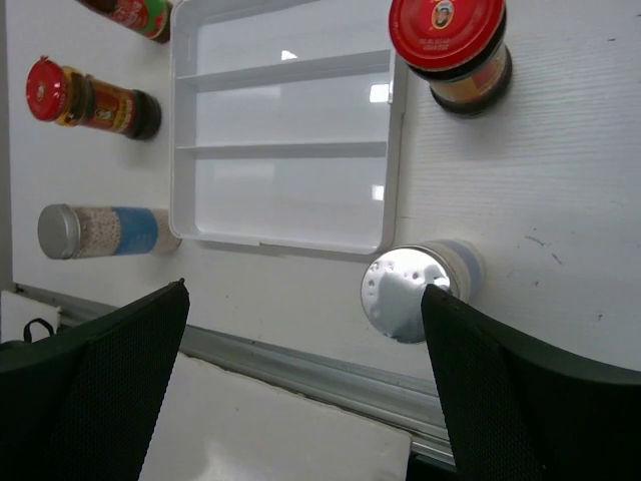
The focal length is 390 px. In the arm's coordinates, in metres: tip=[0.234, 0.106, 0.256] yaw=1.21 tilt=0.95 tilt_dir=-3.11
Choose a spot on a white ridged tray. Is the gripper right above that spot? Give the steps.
White ridged tray: pixel (287, 115)
Where the gripper would land: (387, 269)
Offset right in the picture ≈ -0.162 m
Offset up in the picture ≈ 0.149 m
Picture right, in the arm's axes = (cos(yaw), sin(yaw)) = (cos(1.21), sin(1.21)) = (0.353, 0.936)
Picture up, in the arm's axes = (-sin(yaw), cos(yaw)) = (-0.936, 0.353)
Move = offset right × picture right + offset up × picture up = -0.162 × (0.353, 0.936) + 0.149 × (-0.936, 0.353) = (-0.197, -0.099) m
Target = tip + move = (0.234, 0.106) + (-0.197, -0.099) = (0.037, 0.007) m
Distance to move = √((-0.197)² + (-0.099)²) = 0.220 m
Lined up (within 0.02 m)? 0.220 ≥ 0.02, so no
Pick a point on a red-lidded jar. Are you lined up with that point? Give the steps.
Red-lidded jar: pixel (67, 97)
Where the gripper would land: (387, 269)
Offset right in the picture ≈ -0.367 m
Offset up in the picture ≈ 0.166 m
Picture right, in the arm's axes = (cos(yaw), sin(yaw)) = (cos(1.21), sin(1.21)) = (0.353, 0.936)
Picture up, in the arm's axes = (-sin(yaw), cos(yaw)) = (-0.936, 0.353)
Move = offset right × picture right + offset up × picture up = -0.367 × (0.353, 0.936) + 0.166 × (-0.936, 0.353) = (-0.285, -0.285) m
Target = tip + move = (0.234, 0.106) + (-0.285, -0.285) = (-0.051, -0.179) m
Distance to move = √((-0.285)² + (-0.285)²) = 0.403 m
Lined up (within 0.02 m)? 0.403 ≥ 0.02, so no
